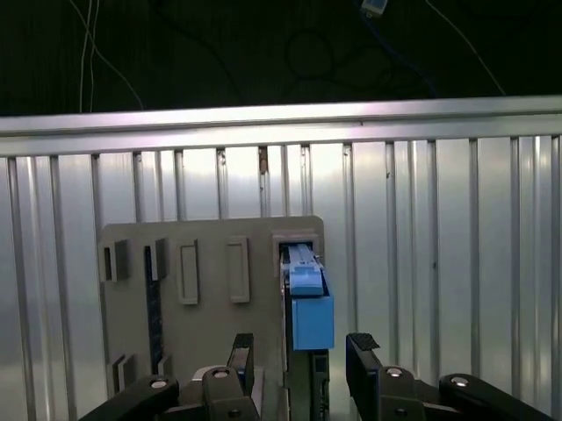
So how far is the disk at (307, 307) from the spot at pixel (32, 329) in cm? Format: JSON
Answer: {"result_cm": 30.9}
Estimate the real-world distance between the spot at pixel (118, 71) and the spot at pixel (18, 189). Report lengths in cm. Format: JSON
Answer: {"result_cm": 96.5}
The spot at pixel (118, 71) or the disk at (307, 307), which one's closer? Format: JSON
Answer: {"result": "disk at (307, 307)"}
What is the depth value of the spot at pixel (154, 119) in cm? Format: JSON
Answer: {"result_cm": 32.6}
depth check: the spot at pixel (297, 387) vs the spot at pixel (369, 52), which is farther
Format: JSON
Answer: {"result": "spot at pixel (369, 52)"}
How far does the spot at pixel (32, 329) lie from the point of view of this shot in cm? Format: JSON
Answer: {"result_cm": 33.6}
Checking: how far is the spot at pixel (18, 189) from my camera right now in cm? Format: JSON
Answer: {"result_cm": 33.1}
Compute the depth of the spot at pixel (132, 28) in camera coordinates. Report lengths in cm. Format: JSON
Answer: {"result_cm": 113.1}
